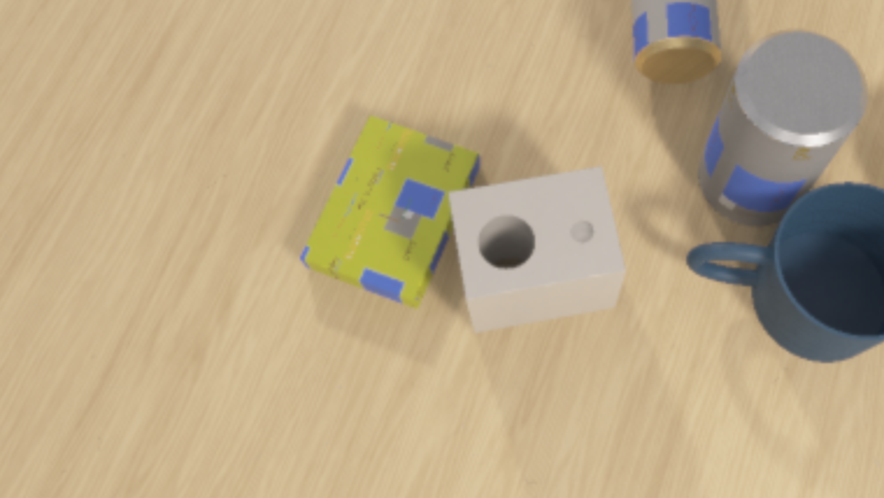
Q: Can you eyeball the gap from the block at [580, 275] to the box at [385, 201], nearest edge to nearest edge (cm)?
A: 0.5
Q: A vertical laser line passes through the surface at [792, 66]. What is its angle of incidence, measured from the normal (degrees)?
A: 0
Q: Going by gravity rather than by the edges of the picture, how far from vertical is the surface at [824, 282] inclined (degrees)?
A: 90
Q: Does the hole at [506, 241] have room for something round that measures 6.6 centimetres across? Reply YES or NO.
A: NO.
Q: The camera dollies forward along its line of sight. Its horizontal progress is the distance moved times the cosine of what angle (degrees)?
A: 70
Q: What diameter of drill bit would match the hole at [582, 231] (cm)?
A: 1.2
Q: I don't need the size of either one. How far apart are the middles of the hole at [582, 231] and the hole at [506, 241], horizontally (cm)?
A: 4.0
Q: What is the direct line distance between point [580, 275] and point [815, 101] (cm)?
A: 14.5
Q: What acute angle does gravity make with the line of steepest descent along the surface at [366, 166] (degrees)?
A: 90
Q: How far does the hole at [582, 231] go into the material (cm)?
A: 0.3
